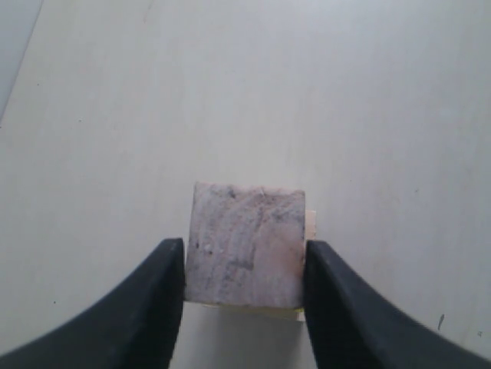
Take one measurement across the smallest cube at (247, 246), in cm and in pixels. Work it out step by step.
Actual size ≈ 3.6 cm
Opposite edges: (189, 242), (304, 250)
Size in the image = √((304 - 189)² + (250 - 242)²) = 115 px
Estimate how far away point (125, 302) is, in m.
0.082
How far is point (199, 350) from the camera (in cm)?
6.2
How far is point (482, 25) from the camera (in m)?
0.400
